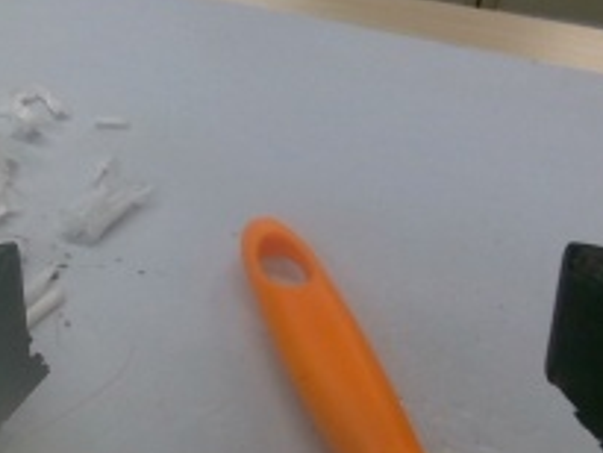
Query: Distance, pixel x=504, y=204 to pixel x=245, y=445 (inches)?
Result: 5.4 in
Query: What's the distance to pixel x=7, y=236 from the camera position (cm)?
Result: 22.0 cm
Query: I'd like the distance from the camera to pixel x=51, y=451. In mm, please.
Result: 161 mm
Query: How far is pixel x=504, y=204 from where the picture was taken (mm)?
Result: 247 mm
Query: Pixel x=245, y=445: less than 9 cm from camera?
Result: no
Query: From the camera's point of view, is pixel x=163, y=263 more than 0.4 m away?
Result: no
